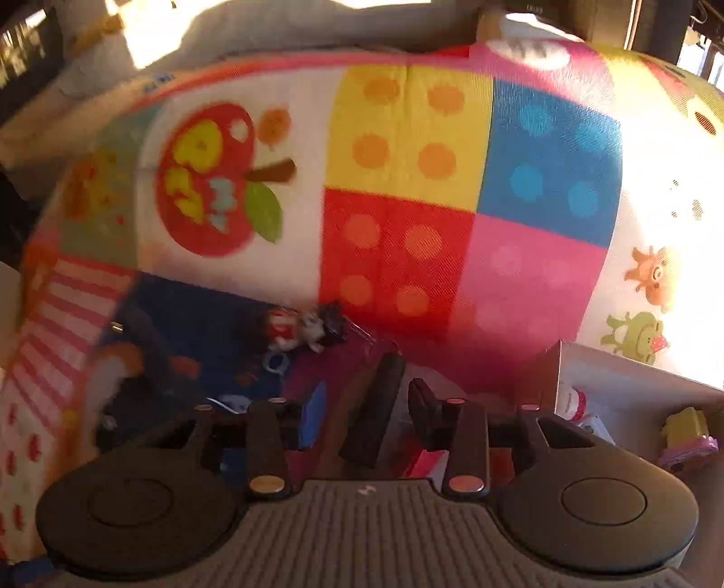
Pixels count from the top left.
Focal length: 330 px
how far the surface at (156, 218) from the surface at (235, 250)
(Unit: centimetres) Around 9.7 cm
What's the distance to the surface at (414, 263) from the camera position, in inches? Around 8.8 in
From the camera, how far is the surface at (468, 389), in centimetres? Around 21.8 cm
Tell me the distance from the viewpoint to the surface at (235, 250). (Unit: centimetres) Around 25.2 cm
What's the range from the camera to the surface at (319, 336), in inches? Around 8.6 in
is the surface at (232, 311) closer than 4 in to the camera No
